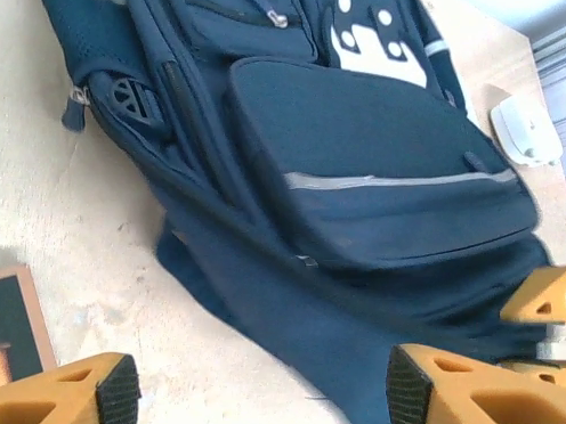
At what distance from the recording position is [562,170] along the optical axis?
727mm

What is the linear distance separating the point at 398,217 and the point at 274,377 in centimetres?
15.2

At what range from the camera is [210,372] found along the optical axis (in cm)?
29.8

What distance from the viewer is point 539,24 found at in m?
0.832

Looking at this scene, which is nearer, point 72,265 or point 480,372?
point 480,372

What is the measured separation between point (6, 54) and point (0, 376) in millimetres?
194

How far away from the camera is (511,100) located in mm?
605

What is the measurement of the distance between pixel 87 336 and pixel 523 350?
242 millimetres

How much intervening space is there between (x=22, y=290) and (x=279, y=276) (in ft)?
0.447

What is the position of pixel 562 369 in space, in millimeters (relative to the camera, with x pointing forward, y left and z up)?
(203, -123, -70)

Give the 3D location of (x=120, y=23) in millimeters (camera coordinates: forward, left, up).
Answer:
(268, 101, 117)

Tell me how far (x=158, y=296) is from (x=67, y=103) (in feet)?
0.442

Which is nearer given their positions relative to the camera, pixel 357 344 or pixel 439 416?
pixel 439 416

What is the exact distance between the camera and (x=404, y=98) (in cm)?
33.9

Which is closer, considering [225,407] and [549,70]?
[225,407]

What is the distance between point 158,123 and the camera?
0.770 ft

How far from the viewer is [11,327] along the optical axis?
0.720 feet

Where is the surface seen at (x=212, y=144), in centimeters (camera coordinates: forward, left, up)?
(24.2, 3.9, 3.7)

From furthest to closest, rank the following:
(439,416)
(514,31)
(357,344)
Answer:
(514,31) > (357,344) > (439,416)

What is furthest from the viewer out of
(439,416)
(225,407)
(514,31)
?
(514,31)

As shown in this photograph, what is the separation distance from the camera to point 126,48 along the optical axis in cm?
26.0

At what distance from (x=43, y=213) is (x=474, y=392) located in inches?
10.09

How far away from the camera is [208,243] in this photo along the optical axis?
0.235 m
